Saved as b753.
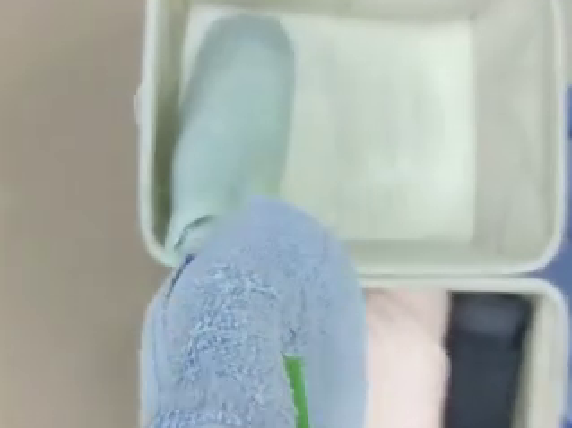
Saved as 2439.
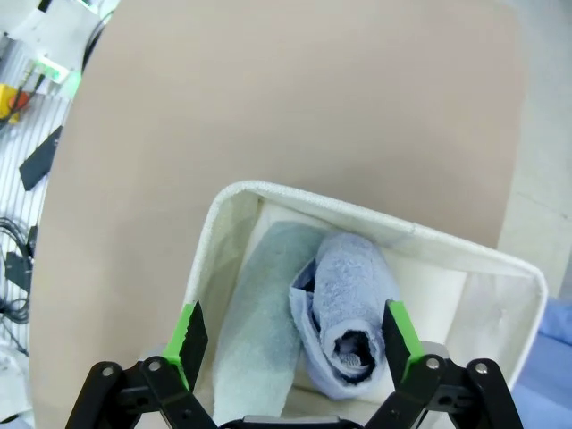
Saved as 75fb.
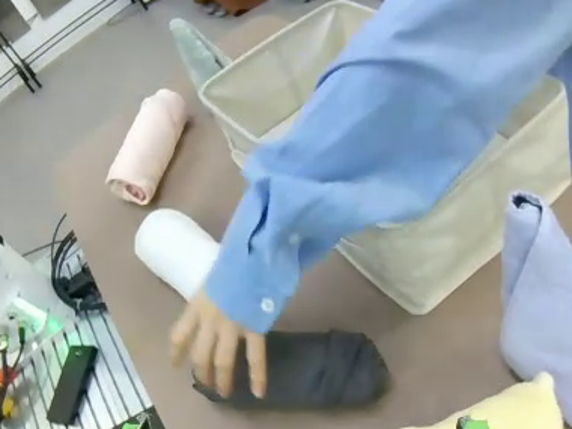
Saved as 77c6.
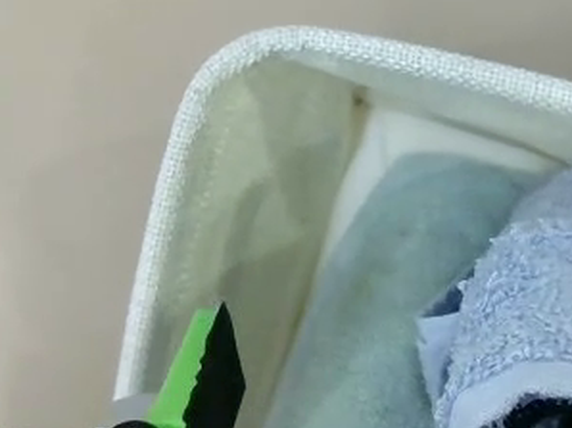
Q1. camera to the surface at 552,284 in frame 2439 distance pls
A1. Around 45.9 inches.

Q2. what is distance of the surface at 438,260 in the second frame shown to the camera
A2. Around 11.9 inches.

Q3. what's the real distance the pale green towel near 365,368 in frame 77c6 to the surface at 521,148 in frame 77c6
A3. Around 4.5 inches.

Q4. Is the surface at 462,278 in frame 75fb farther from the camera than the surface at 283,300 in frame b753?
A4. Yes.

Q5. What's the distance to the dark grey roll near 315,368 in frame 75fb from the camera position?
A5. Around 20.2 inches.

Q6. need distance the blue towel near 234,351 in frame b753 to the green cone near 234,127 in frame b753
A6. Around 12.1 inches.

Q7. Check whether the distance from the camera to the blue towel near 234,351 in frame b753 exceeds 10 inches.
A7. No.

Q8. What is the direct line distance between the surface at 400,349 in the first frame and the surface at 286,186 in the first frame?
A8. Around 6.5 inches.

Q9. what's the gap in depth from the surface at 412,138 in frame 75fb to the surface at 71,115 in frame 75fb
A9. Around 106.9 inches.

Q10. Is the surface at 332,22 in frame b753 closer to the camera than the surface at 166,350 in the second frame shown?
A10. No.

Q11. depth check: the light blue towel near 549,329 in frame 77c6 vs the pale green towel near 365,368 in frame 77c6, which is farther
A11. The pale green towel.

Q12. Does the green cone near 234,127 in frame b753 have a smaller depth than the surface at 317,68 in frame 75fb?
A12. Yes.

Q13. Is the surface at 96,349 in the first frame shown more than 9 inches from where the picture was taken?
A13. Yes.

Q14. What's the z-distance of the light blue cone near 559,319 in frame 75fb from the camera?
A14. Around 16.3 inches.

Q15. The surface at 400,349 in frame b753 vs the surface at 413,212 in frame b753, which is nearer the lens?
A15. The surface at 400,349 in frame b753.

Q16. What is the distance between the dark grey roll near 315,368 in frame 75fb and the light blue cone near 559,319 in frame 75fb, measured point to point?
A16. Around 9.2 inches.

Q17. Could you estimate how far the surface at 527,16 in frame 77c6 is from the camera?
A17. Around 10.6 inches.

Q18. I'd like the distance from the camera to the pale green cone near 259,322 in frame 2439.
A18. Around 9.8 inches.

